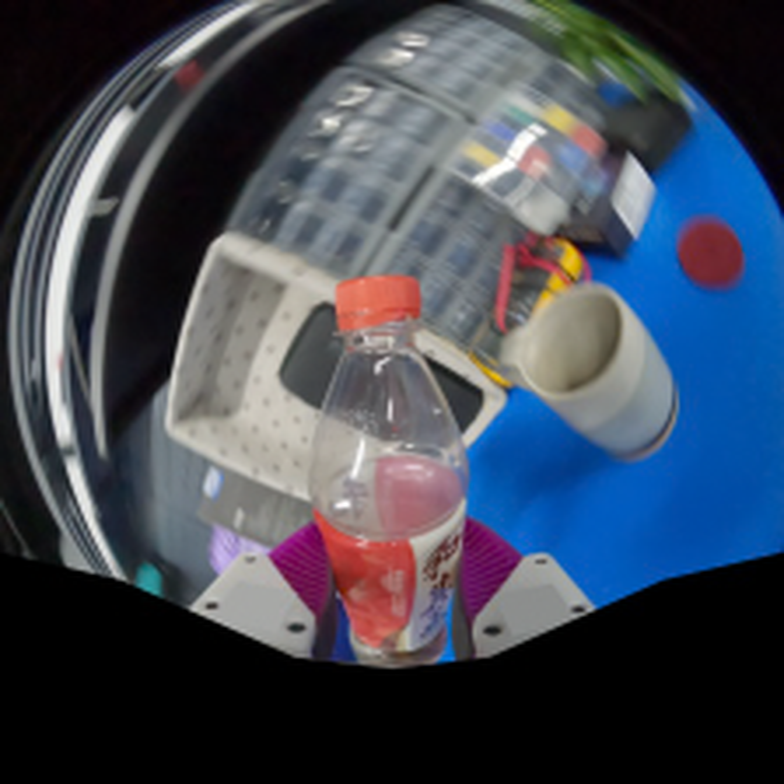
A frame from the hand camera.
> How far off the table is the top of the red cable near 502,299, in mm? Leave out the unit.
75
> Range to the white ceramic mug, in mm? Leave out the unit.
171
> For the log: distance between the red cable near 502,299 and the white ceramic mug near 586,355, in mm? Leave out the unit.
160
